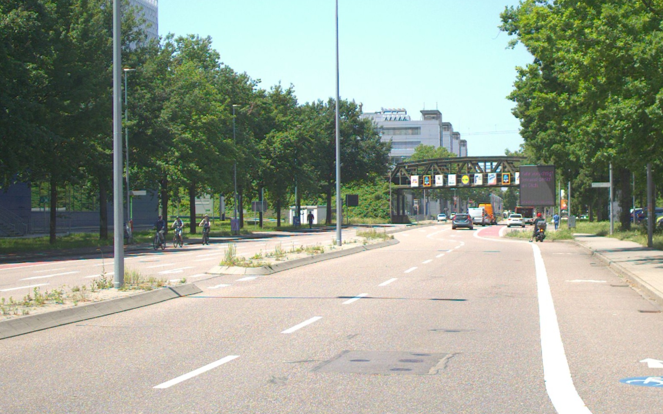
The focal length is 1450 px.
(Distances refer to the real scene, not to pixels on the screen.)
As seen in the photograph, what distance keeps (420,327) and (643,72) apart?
2465 centimetres

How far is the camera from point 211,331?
60.7 ft

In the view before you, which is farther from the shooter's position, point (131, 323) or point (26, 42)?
point (26, 42)

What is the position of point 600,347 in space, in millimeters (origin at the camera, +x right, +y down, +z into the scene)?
(3188, 1654, 17205)

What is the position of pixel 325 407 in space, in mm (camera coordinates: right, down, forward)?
(-49, 1577, 11497)

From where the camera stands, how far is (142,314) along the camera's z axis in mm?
21446

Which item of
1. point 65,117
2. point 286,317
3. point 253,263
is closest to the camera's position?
point 286,317

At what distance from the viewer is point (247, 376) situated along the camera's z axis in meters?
13.6

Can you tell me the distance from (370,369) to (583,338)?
4.96 meters

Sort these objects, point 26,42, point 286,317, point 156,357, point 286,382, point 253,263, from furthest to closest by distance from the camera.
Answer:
point 26,42 → point 253,263 → point 286,317 → point 156,357 → point 286,382

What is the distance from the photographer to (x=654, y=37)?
121 ft

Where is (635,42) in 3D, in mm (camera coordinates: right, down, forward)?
(7669, -4125, 36590)

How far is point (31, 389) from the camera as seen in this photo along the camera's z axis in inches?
482

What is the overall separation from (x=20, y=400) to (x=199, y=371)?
105 inches

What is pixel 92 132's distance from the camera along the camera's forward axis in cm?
7252

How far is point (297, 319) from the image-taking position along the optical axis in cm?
2084

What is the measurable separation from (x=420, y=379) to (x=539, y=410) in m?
2.33

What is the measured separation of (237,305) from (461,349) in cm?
756

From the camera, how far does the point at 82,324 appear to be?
63.5ft

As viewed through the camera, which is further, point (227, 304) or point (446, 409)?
point (227, 304)

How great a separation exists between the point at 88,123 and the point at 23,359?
58.4m

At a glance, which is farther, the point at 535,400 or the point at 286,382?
the point at 286,382

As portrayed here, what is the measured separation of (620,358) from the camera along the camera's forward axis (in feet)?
52.1
